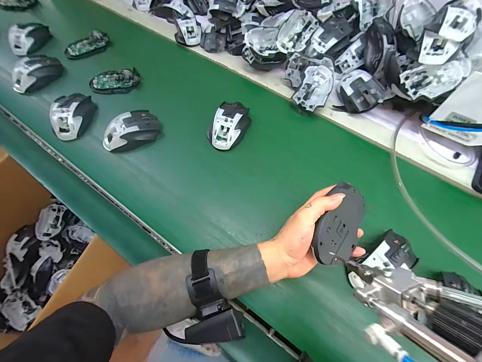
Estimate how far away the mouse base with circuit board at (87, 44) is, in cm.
56.7
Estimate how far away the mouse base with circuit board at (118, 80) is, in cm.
50.6
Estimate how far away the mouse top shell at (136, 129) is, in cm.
43.9
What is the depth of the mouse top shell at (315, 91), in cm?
47.3
